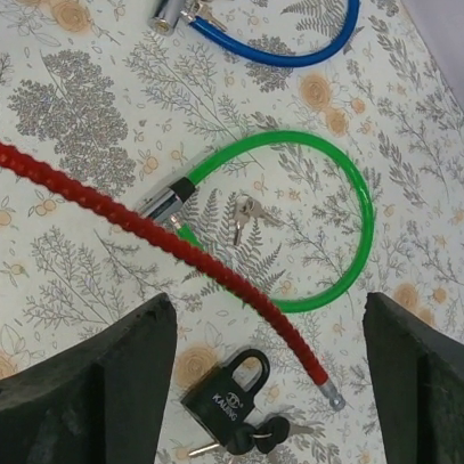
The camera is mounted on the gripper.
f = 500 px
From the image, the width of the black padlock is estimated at 52 mm.
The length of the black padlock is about 88 mm.
